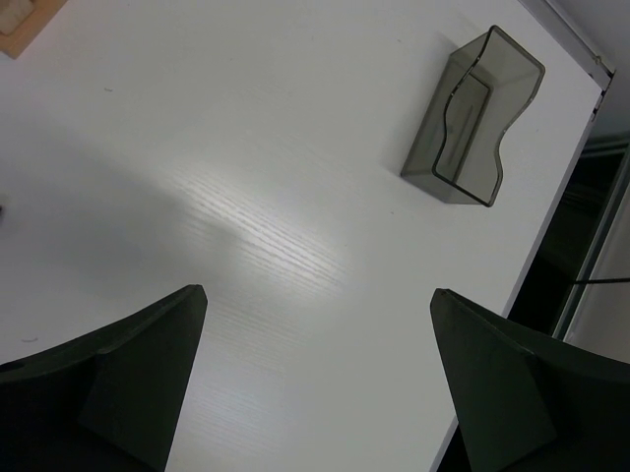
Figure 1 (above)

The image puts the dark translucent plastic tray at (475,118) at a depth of forty-five centimetres.
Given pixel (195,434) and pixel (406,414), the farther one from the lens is pixel (406,414).
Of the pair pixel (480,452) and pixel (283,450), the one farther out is pixel (283,450).
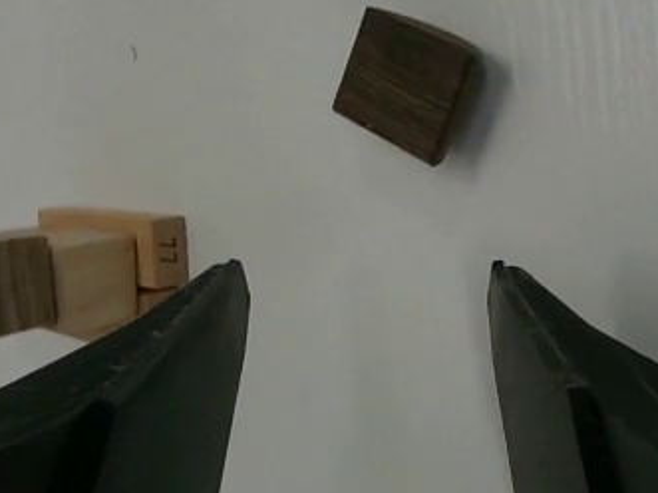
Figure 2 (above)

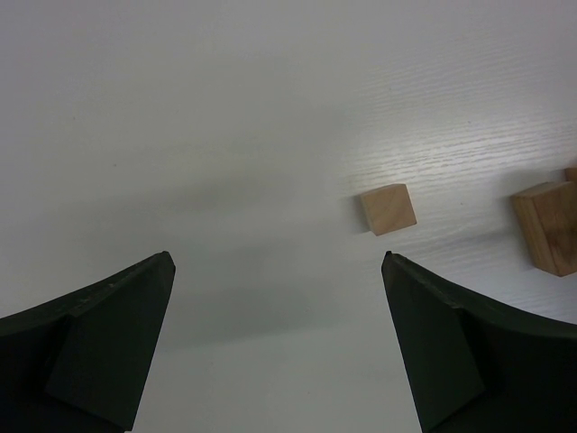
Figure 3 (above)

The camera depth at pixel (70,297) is ten centimetres.
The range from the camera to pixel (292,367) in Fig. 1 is thirty-nine centimetres.
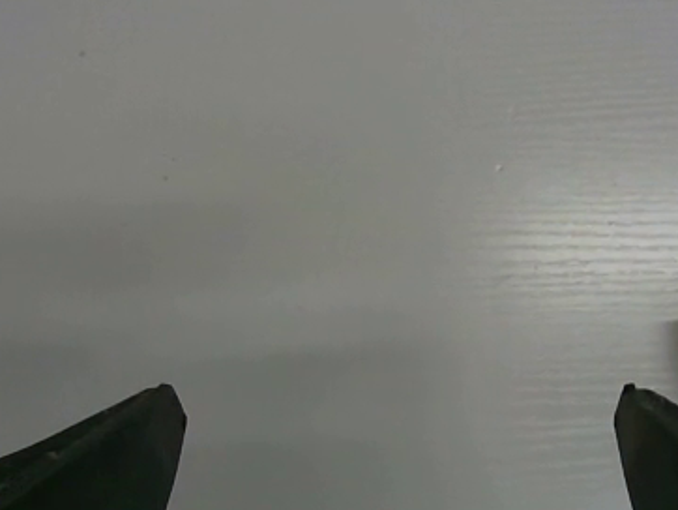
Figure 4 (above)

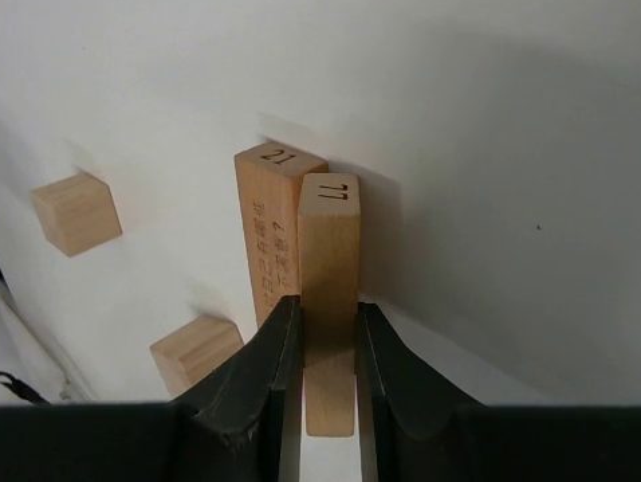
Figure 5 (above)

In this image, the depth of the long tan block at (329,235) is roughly twelve centimetres.
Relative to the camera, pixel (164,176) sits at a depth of twenty-two centimetres.
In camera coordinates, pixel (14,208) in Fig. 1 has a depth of thirty centimetres.
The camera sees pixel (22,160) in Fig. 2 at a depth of thirty-five centimetres.
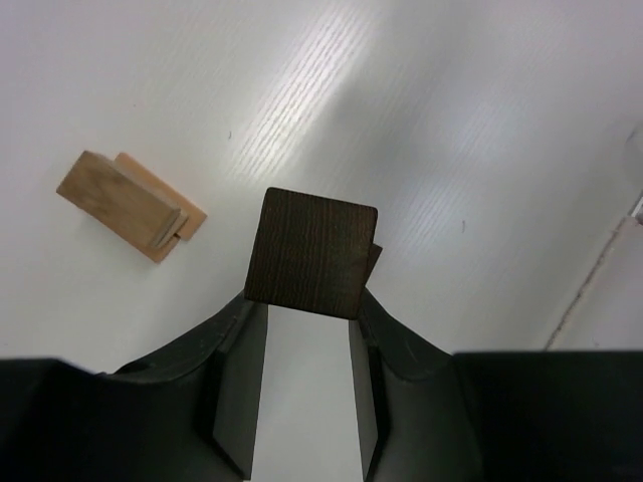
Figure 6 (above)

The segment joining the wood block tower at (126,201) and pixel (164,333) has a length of thirteen centimetres.
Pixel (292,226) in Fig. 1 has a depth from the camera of thirty-eight centimetres.
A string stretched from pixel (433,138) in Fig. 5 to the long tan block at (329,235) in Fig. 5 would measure three centimetres.
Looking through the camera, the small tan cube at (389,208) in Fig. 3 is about twenty-four centimetres away.
